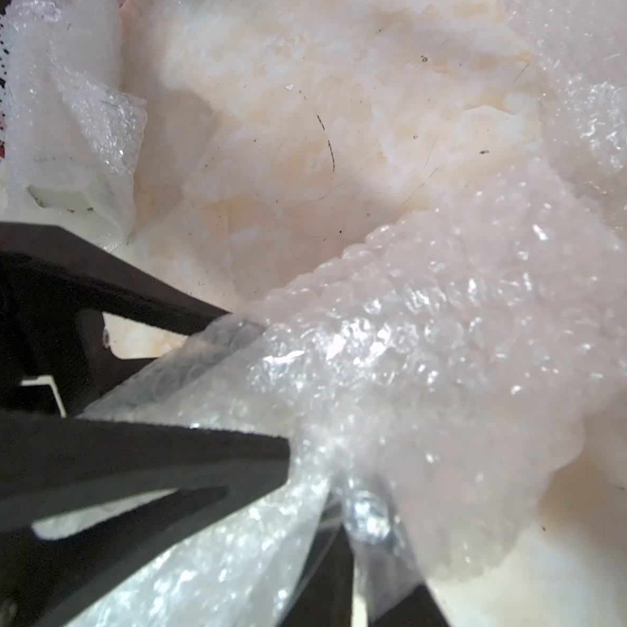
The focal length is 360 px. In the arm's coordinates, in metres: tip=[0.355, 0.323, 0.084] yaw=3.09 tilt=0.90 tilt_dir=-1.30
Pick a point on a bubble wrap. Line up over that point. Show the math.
Bubble wrap: at (76, 123)
Spot straight below the gripper: (415, 487)
Offset right in the picture ≈ -0.228 m
Offset up in the picture ≈ 0.224 m
Picture right, in the arm's axes = (cos(yaw), sin(yaw)) = (cos(3.09), sin(3.09)) = (-0.999, 0.052)
Picture up, in the arm's axes = (-sin(yaw), cos(yaw)) = (-0.052, -0.999)
Move = offset right * picture right + offset up * picture up = -0.228 * (-0.999, 0.052) + 0.224 * (-0.052, -0.999) = (0.216, -0.236) m
Target = tip + move = (0.355, 0.323) + (0.216, -0.236) = (0.571, 0.087) m
Length of the move = sqrt(0.216^2 + (-0.236)^2) = 0.320 m
Lined up to begin with (within 0.02 m)? 0.320 >= 0.02, so no
